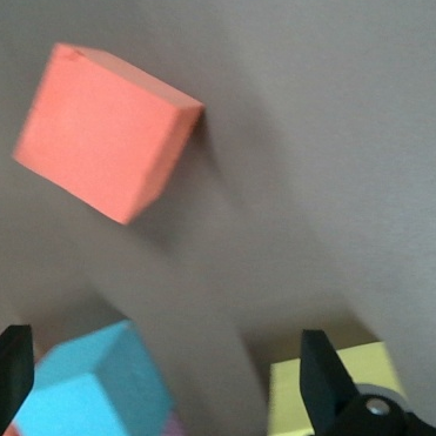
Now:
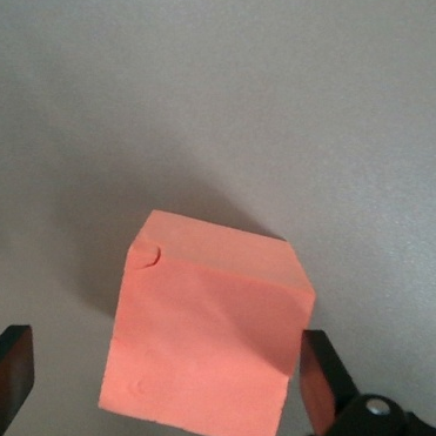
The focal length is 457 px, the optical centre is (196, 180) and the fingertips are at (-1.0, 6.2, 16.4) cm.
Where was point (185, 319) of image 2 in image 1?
[87, 103]
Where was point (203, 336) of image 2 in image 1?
[98, 116]
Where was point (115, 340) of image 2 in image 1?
[33, 109]
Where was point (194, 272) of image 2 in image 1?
[102, 73]
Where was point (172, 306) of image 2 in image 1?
[79, 92]
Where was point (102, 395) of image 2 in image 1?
[16, 150]
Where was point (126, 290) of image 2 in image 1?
[48, 74]
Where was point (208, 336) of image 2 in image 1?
[101, 116]
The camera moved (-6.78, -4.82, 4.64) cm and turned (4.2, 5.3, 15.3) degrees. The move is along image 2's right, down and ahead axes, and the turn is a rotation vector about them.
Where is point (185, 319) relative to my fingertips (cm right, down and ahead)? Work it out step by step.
In image 1: (87, 103)
Lens distortion: small
Without the rotation = (87, 103) rotated by (-4.2, -5.3, -15.3) degrees = (30, 173)
Disparity in x = 30 - 185 = -155 px
Pixels from centre = 30 - 196 = -166 px
Depth = (focal length · move right - pixels from centre · move ahead) / disparity = (457 · (-6.78) - (-166) · 4.64) / (-155) = (-3098.46 - (-770.24)) / (-155) = -2328.22 / (-155) = 15.0 cm
Right of the camera = (x - centre x) · depth / focal length = (185 - 196) · 15.0 / 457 = -0.4 cm
Down from the camera = (y - centre y) · depth / focal length = (319 - 180) · 15.0 / 457 = 4.6 cm
From the fingertips = (right, down, depth) - fingertips = (-0.4, 4.6, 15.0) - (-1.0, 6.2, 16.4) = (0.6, -1.6, -1.4) cm
Between the fingers? maybe
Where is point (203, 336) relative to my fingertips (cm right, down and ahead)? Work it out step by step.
In image 1: (98, 116)
Lens distortion: small
Without the rotation = (98, 116) rotated by (-4.2, -5.3, -15.3) degrees = (45, 183)
Disparity in x = 45 - 203 = -158 px
Pixels from centre = 45 - 196 = -151 px
Depth = (focal length · move right - pixels from centre · move ahead) / disparity = (457 · (-6.78) - (-151) · 4.64) / (-158) = (-3098.46 - (-700.64)) / (-158) = -2397.82 / (-158) = 15.2 cm
Right of the camera = (x - centre x) · depth / focal length = (203 - 196) · 15.2 / 457 = 0.2 cm
Down from the camera = (y - centre y) · depth / focal length = (336 - 180) · 15.2 / 457 = 5.2 cm
From the fingertips = (right, down, depth) - fingertips = (0.2, 5.2, 15.2) - (-1.0, 6.2, 16.4) = (1.2, -1.0, -1.2) cm
Between the fingers? maybe
